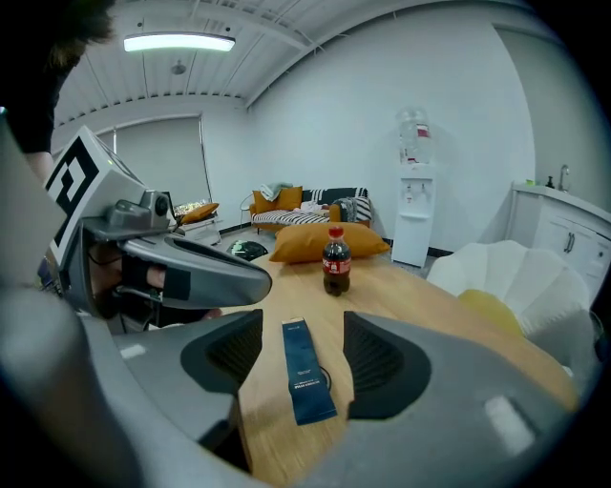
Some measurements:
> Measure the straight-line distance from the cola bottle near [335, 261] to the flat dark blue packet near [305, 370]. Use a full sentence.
A string stretched from the cola bottle near [335, 261] to the flat dark blue packet near [305, 370] would measure 19 centimetres.
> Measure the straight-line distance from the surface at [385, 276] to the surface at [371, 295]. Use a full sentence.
A string stretched from the surface at [385, 276] to the surface at [371, 295] would measure 9 centimetres.
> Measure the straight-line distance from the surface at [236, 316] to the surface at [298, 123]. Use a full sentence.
A string stretched from the surface at [236, 316] to the surface at [298, 123] would measure 241 centimetres.
